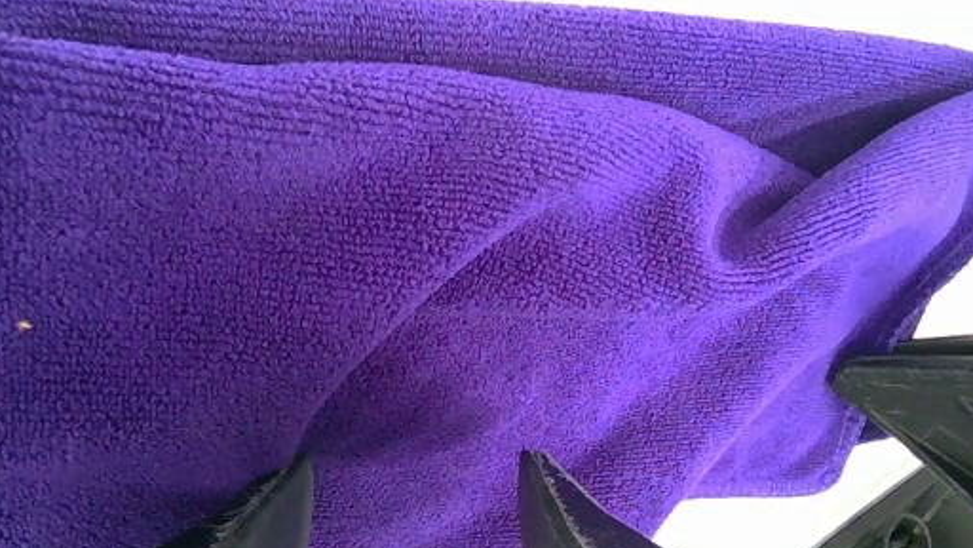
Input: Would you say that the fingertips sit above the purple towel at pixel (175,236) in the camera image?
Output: No.
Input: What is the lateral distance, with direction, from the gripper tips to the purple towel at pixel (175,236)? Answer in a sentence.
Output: The lateral offset of the purple towel at pixel (175,236) from the gripper fingertips is 1.1 inches to the left.
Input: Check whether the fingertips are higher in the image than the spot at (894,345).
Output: No.
